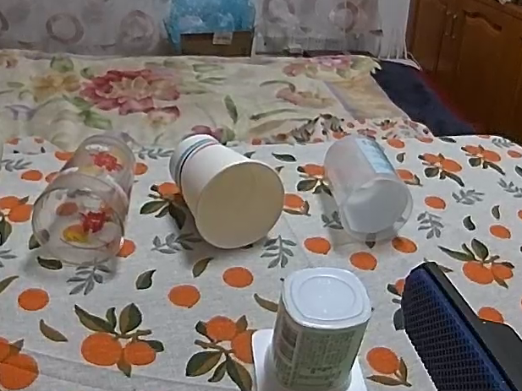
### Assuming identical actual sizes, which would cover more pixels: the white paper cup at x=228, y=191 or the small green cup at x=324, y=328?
the small green cup

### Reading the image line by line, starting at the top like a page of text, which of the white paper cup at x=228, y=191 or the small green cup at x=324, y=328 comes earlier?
the white paper cup

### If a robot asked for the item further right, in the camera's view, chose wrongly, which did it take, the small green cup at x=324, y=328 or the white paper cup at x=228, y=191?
the white paper cup

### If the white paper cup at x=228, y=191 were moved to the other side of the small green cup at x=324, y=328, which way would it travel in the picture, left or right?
right

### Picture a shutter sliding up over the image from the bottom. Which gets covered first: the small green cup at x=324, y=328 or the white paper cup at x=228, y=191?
the small green cup

